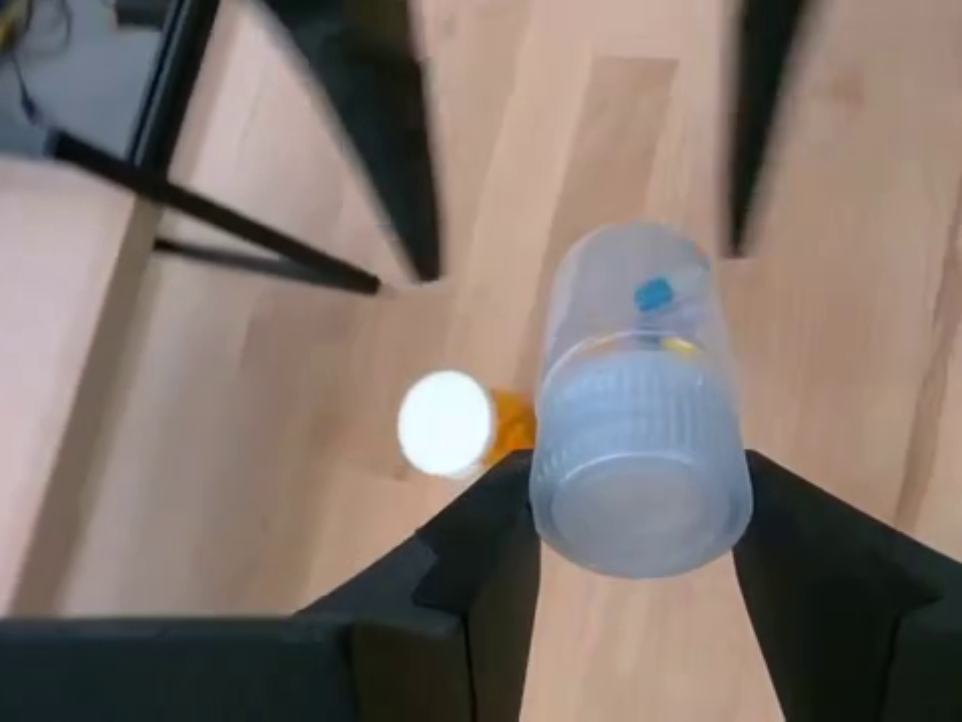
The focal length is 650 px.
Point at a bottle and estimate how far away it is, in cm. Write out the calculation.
Location: (467, 422)
Edge pixels: (446, 477), (482, 385)
Span in the image = √((482 - 446)² + (477 - 385)²) = 99 px
Physical span ≈ 4.1 cm
Depth = focal length × physical span / span in the image = 650 × 4.1 / 99 = 26.9 cm
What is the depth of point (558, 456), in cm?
8.5
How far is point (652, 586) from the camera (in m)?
0.299
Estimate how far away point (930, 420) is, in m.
0.272
